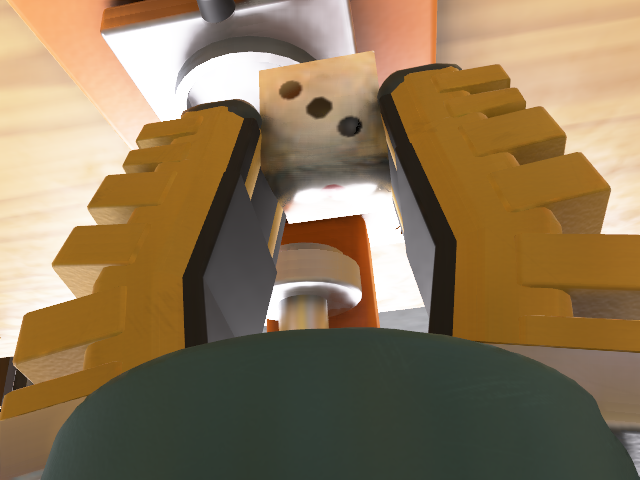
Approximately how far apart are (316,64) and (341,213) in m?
0.035

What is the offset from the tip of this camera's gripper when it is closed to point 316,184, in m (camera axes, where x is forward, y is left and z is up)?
(0.002, 0.003, -0.002)

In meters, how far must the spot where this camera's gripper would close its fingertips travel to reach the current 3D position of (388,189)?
0.015

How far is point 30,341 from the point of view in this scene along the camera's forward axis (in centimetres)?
7.6

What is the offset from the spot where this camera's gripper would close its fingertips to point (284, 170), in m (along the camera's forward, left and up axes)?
(-0.004, 0.009, 0.001)

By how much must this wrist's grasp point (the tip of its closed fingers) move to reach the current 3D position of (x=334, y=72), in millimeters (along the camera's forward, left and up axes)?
(1, -1, 23)

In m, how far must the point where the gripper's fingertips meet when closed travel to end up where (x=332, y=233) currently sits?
0.191

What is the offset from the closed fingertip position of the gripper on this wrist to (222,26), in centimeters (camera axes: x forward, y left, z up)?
(5.6, 3.3, 5.4)

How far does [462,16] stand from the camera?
21.2 centimetres

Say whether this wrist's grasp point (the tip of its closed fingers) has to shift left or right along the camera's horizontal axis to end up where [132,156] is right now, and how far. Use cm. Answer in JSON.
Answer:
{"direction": "left", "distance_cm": 3.8}

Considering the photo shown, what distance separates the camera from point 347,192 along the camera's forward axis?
12.3 centimetres

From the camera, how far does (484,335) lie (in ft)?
0.210

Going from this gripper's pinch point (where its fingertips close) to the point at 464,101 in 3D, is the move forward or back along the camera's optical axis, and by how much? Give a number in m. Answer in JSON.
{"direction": "back", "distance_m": 0.020}

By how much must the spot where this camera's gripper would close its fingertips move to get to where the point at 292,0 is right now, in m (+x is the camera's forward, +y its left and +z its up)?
(0.049, 0.010, 0.059)

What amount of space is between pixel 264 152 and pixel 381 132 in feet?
0.080

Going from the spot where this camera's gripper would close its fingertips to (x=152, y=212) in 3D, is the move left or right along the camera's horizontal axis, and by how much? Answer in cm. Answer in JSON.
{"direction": "left", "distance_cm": 3.0}

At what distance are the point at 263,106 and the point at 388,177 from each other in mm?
31

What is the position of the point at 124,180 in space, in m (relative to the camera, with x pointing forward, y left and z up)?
(0.099, 0.036, 0.011)

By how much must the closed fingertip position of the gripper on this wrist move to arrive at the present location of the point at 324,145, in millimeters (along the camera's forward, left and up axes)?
(-6, 1, 6)

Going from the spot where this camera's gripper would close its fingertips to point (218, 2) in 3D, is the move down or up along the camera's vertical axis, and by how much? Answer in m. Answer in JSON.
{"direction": "up", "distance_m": 0.056}
